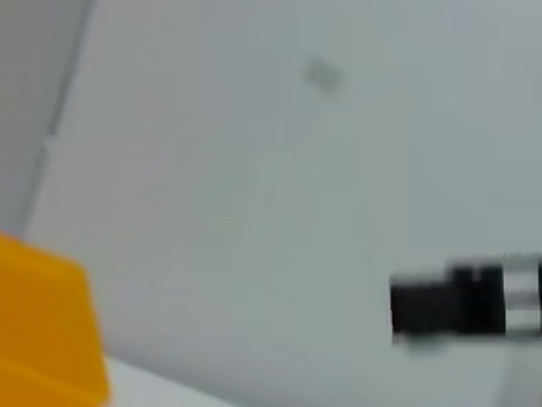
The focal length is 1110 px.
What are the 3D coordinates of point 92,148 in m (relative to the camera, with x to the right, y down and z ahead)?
(-0.144, -0.044, 0.892)

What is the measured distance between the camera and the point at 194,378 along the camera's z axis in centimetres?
88.9

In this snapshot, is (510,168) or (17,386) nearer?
(17,386)

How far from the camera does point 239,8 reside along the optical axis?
0.866m

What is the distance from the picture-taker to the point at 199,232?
88.2 centimetres

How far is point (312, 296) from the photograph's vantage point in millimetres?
870

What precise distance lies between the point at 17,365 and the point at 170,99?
358mm

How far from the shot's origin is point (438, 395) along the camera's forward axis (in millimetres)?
857

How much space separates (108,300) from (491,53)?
35.7 centimetres

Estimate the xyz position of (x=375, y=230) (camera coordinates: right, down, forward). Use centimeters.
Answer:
(8.0, 2.1, 85.8)

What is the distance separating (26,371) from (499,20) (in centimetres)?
45.6

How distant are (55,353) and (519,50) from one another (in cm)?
44.1

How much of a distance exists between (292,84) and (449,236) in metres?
0.167

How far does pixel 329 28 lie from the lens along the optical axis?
33.67 inches

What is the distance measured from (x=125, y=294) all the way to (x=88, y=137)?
0.427 ft

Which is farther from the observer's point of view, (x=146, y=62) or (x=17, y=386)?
(x=146, y=62)

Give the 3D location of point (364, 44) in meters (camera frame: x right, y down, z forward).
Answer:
(0.071, -0.121, 0.852)

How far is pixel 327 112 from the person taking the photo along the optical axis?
0.859 metres

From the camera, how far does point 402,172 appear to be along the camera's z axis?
2.796 ft

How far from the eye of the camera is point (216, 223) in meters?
0.879
